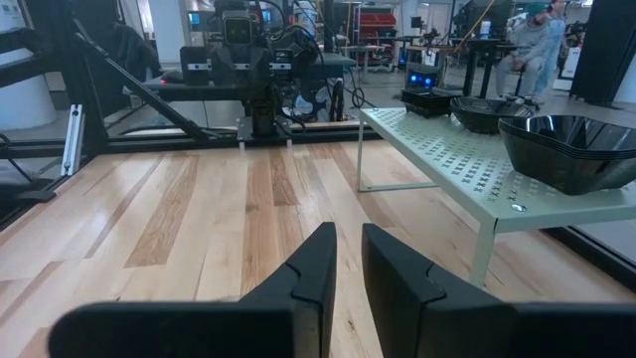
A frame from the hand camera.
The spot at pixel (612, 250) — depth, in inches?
14.3 inches
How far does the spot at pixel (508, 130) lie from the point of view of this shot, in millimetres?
262 millimetres
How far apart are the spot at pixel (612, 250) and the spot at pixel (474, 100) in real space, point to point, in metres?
0.233 metres
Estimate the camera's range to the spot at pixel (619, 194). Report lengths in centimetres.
23.5 centimetres
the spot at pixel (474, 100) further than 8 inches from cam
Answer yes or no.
Yes
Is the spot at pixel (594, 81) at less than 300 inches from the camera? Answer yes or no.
Yes
